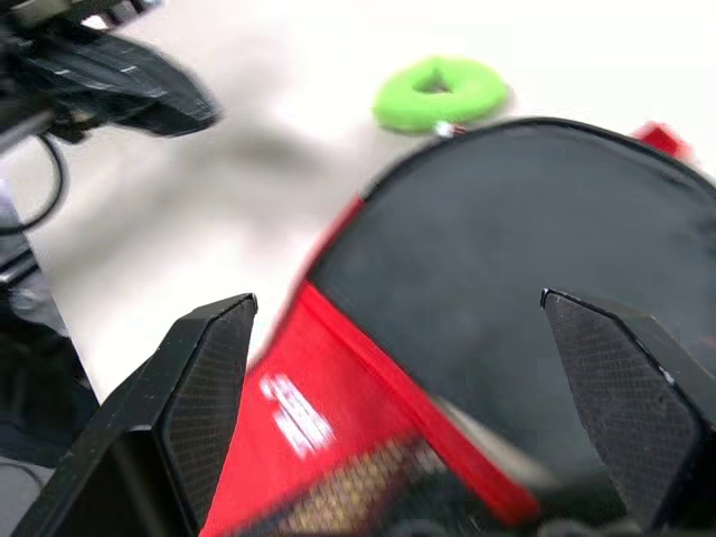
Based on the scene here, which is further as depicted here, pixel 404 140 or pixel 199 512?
pixel 404 140

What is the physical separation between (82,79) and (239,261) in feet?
0.358

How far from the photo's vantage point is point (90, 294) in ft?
0.848

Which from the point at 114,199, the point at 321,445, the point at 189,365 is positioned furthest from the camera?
the point at 114,199

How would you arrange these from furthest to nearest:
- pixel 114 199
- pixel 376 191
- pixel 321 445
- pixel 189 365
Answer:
pixel 114 199, pixel 376 191, pixel 321 445, pixel 189 365

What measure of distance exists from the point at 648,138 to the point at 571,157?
41 millimetres

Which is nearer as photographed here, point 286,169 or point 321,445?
point 321,445

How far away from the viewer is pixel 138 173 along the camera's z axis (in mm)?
308

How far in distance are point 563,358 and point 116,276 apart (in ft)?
0.814

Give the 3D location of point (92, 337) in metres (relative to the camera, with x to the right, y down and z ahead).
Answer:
(-0.142, 0.038, 0.240)

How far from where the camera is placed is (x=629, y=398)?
0.236 ft

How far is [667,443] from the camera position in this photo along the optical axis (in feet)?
0.207

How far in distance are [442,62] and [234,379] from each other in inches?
9.93

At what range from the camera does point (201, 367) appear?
70 mm

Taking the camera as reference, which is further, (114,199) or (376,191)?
(114,199)

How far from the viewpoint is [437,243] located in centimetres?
18.8

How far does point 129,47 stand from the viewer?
0.539 ft

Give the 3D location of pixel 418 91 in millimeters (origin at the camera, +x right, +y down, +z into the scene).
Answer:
(41, -108, 269)

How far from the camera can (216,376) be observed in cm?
7.5

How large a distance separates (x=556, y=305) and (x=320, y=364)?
94 millimetres

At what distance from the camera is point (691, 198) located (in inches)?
6.91

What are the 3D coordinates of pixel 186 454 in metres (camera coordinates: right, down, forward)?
(-0.024, 0.027, 0.064)
